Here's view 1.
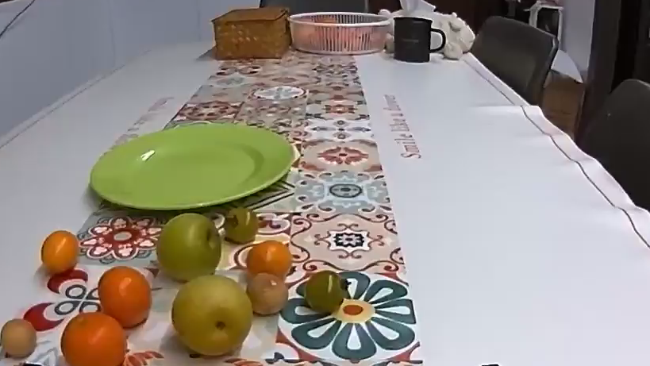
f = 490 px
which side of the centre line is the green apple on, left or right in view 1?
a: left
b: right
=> a: left
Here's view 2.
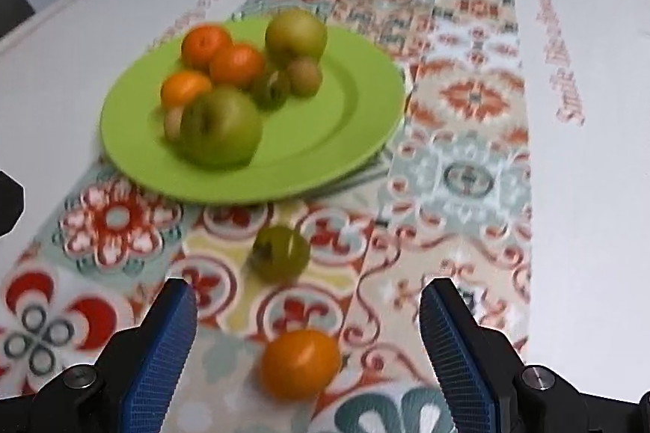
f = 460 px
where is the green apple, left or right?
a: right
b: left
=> b: left
